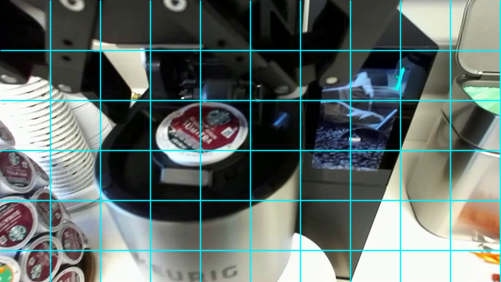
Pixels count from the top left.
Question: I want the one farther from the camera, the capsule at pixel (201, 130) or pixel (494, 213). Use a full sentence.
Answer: Between the capsule at pixel (201, 130) and pixel (494, 213), the greater distance from the camera belongs to pixel (494, 213).

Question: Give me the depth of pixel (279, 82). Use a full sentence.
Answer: The estimated depth of pixel (279, 82) from the camera is 0.115 meters.

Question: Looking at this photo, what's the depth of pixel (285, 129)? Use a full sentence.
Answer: The picture puts pixel (285, 129) at a depth of 0.180 meters.

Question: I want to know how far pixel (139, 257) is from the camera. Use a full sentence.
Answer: Pixel (139, 257) sits 0.156 meters from the camera.

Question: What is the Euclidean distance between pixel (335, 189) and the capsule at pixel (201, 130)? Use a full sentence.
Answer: Pixel (335, 189) and the capsule at pixel (201, 130) are 0.159 meters apart.

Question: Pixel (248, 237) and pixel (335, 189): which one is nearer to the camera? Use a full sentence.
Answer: Checking pixel (248, 237) against pixel (335, 189), the one with less depth is pixel (248, 237).

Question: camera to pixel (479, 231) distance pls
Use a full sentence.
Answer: In camera coordinates, pixel (479, 231) has a depth of 0.419 meters.

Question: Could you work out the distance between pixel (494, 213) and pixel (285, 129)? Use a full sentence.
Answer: The distance from pixel (494, 213) to pixel (285, 129) is 0.395 meters.

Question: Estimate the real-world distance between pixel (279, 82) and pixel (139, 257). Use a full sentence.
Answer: In the real scene, pixel (279, 82) and pixel (139, 257) are separated by 0.120 meters, point to point.

